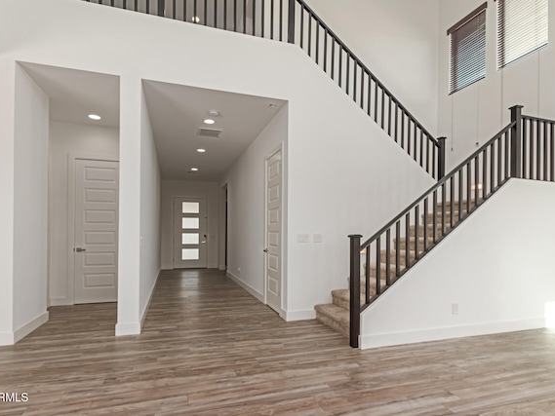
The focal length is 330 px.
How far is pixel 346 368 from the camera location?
2.87 meters

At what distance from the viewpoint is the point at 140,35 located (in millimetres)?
3787

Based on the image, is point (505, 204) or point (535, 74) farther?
point (535, 74)

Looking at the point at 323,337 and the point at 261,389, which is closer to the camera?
the point at 261,389

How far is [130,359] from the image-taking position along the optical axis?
3.01 m

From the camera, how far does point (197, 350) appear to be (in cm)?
325

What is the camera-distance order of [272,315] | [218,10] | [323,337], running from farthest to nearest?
[218,10] > [272,315] > [323,337]

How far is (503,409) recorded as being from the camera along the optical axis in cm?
229

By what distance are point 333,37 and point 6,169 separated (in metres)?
4.26

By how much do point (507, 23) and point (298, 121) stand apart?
13.8 feet

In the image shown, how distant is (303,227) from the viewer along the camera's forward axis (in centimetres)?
440

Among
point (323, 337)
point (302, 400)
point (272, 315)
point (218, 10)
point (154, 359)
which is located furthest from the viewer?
point (218, 10)

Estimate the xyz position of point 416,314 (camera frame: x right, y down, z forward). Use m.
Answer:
(1.48, 1.14, 3.60)

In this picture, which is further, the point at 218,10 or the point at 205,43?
the point at 218,10

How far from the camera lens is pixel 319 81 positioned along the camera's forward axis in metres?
4.56

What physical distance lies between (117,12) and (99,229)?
10.5ft

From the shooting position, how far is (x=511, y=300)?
13.3ft

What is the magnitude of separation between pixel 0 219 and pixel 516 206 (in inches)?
226

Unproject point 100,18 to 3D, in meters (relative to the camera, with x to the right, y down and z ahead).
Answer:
(-1.95, -2.09, 3.64)

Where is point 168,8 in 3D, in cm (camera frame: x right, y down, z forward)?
(-235, -430, 712)

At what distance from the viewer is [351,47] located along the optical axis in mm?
6549

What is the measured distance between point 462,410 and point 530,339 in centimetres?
214

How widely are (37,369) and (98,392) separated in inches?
31.3
